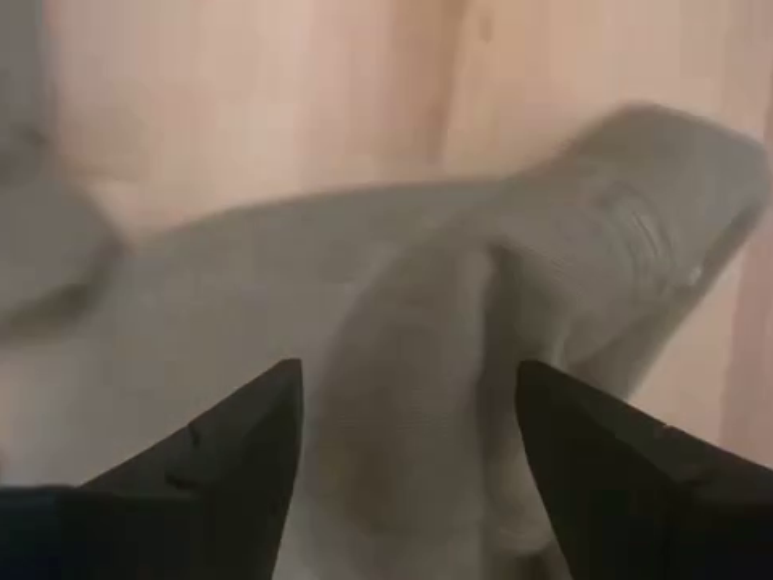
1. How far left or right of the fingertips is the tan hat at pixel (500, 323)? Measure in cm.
right: 2.3
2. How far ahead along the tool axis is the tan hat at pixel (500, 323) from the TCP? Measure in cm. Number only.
2.7
